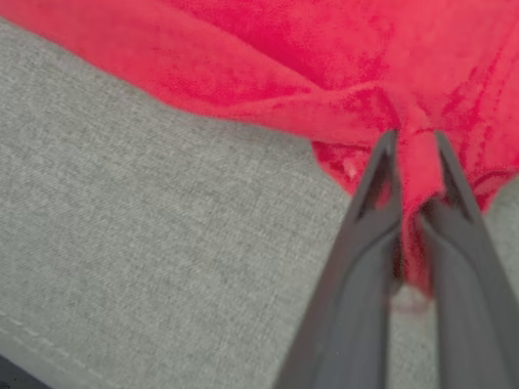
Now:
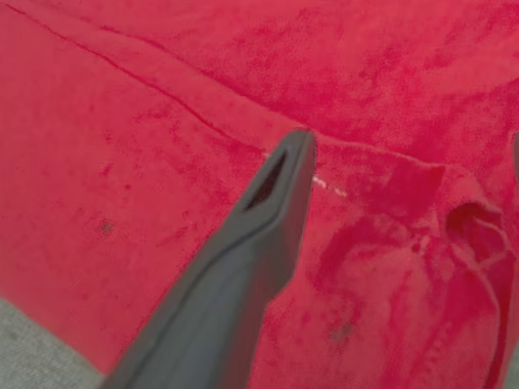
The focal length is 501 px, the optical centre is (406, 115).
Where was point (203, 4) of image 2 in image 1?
out of view
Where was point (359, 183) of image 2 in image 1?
moved
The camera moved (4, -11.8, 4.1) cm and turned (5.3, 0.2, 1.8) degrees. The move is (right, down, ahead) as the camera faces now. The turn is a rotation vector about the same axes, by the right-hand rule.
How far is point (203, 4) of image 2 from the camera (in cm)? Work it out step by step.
In image 1: out of view, so can't triangulate
Depth by eye ≈ 18.2 cm
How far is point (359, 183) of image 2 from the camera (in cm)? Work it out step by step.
In image 1: it moved, so can't triangulate
Depth by eye ≈ 14.6 cm
